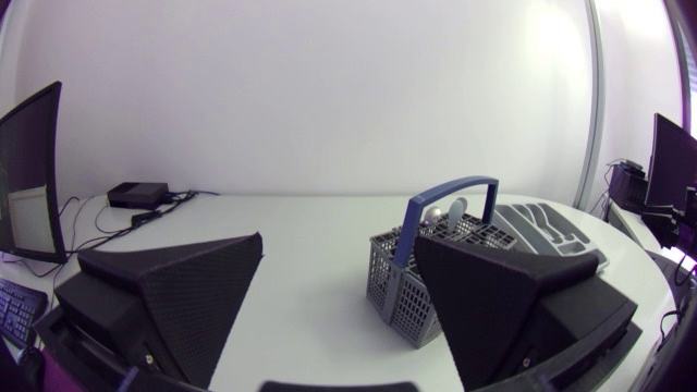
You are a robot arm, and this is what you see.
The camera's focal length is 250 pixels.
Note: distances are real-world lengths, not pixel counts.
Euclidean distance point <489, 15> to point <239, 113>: 37.6in
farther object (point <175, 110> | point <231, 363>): Point <175, 110>
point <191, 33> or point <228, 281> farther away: Point <191, 33>
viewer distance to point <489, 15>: 25.1in
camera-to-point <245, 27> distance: 24.1in
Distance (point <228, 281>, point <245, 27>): 30.3in
